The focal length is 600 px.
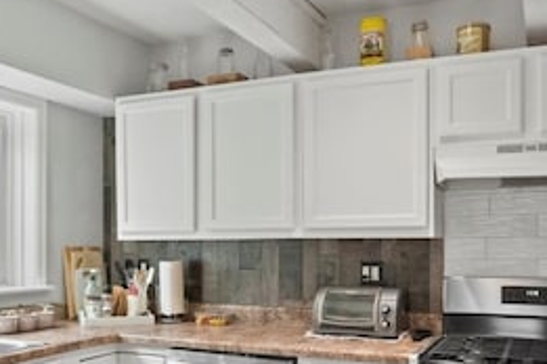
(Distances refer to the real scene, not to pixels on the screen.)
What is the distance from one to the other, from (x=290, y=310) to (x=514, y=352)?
1186 millimetres

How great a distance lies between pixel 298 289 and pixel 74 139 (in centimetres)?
158

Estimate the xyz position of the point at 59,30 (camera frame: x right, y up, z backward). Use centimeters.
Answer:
(-104, 72, -303)

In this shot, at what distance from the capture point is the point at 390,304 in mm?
2590

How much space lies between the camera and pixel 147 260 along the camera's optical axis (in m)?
3.52

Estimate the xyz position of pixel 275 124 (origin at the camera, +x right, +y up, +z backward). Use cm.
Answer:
(1, 26, -292)

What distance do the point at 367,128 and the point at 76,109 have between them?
69.6 inches

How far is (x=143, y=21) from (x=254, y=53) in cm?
61

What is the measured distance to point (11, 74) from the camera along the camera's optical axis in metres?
2.86

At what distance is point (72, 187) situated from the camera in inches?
137

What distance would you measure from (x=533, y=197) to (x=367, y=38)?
106 centimetres

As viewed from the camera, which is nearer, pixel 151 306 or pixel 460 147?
pixel 460 147

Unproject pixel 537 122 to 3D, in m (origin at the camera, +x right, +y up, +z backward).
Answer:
(1.07, 0.23, -2.45)

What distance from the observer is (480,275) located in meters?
2.70

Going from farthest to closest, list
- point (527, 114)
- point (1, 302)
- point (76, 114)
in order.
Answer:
point (76, 114) → point (1, 302) → point (527, 114)

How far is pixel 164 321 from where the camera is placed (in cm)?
319

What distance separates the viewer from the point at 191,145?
122 inches

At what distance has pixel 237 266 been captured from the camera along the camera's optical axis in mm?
3264

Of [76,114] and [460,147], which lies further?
[76,114]

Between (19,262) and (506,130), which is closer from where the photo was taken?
(506,130)

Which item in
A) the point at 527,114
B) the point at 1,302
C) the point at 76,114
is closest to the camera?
the point at 527,114

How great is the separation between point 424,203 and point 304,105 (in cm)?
73

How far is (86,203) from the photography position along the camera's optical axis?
3564 millimetres
